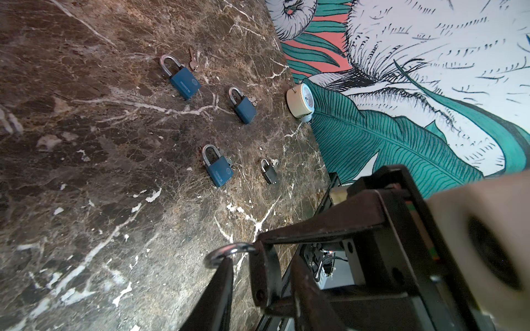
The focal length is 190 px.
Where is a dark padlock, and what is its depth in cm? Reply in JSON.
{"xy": [269, 173], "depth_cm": 39.6}
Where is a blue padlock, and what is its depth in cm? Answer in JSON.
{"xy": [245, 109], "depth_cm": 37.5}
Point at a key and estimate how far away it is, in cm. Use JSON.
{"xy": [194, 64], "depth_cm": 31.9}
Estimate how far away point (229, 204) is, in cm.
30.8
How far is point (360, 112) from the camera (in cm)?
62.7
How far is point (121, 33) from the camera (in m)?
0.240
